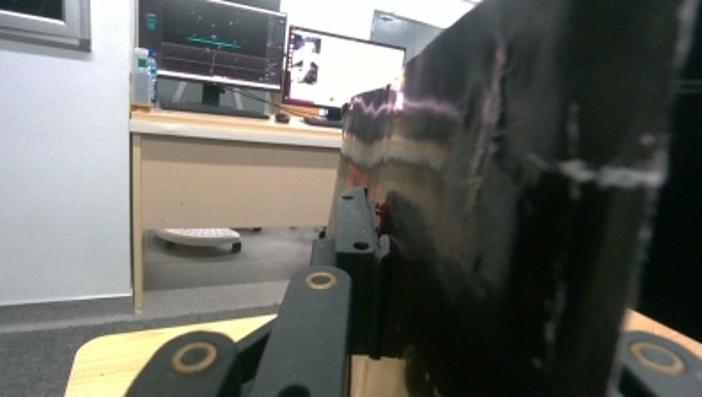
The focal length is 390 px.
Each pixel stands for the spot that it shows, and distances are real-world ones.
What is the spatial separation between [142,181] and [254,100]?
0.70m

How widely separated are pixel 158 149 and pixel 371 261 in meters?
1.41

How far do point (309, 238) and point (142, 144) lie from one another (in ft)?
4.08

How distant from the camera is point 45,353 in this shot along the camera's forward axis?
3.767 ft

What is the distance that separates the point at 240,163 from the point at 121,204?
0.43 metres

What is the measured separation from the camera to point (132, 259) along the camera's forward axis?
1.36 metres

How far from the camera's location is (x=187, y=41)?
1601 millimetres

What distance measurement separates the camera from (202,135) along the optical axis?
4.381ft

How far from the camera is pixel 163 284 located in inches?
63.44

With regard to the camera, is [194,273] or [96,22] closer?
[96,22]

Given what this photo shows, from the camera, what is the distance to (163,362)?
0.182 ft

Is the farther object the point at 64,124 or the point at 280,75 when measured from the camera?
the point at 280,75

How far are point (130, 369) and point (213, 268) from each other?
1526mm

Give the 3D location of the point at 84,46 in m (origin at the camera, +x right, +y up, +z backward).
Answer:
(-0.798, 0.453, -1.123)

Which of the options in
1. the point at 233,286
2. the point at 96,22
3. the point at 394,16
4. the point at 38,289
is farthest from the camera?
the point at 394,16

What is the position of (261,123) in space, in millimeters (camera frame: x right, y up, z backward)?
(-365, 306, -1559)

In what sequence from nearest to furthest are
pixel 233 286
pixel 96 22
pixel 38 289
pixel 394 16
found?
1. pixel 96 22
2. pixel 38 289
3. pixel 233 286
4. pixel 394 16

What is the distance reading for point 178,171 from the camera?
1.36 m

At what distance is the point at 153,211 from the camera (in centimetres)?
136.4

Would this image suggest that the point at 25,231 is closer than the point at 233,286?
Yes

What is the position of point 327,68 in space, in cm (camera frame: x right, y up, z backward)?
(-11.6, 62.8, -185.3)

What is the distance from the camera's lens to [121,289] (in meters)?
1.38

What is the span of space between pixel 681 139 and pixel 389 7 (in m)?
2.10
